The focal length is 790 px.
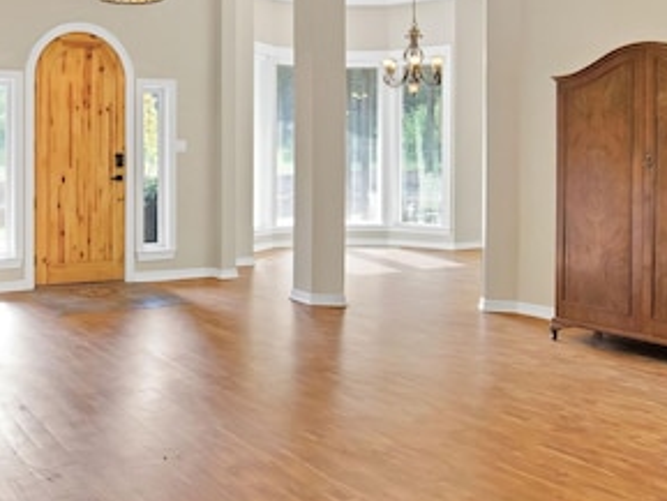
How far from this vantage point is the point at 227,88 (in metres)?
7.63

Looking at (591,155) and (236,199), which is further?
(236,199)

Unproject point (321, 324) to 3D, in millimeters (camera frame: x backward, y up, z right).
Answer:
(-5893, -526, -107)

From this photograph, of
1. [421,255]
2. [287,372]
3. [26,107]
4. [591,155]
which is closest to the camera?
[287,372]

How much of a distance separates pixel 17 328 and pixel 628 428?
3.78 meters

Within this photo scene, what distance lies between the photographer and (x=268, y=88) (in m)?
10.1

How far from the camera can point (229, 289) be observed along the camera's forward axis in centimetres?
725

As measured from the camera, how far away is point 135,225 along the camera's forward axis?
743cm

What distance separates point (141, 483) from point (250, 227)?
611cm

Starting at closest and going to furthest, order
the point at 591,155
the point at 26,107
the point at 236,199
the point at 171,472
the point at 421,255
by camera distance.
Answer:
the point at 171,472 < the point at 591,155 < the point at 26,107 < the point at 236,199 < the point at 421,255

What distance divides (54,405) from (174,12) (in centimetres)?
471

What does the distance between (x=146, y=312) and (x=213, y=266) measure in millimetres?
1890

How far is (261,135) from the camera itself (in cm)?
1017

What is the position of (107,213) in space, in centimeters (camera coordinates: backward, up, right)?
(-735, 35, -216)

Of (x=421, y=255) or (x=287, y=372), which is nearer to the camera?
(x=287, y=372)

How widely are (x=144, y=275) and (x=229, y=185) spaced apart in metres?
1.23

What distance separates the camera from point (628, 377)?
486 cm

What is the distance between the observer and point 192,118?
761cm

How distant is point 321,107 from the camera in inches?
252

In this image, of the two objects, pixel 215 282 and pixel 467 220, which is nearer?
pixel 215 282

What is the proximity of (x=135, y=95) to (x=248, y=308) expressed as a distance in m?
2.40

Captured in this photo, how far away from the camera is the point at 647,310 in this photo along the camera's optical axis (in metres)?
5.19

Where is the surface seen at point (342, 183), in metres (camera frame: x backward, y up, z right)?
(-6.50, 0.55, 0.05)
